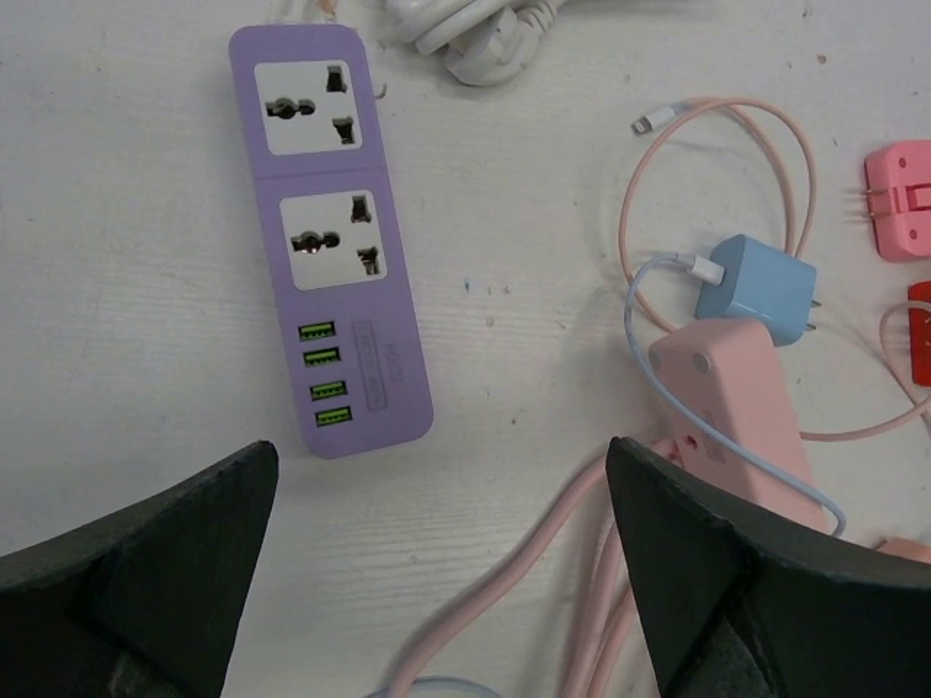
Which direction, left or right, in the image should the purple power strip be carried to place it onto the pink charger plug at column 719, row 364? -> right
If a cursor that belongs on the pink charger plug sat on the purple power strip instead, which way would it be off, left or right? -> left
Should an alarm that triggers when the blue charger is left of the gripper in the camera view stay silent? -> yes
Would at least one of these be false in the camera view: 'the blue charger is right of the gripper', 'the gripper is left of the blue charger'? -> no
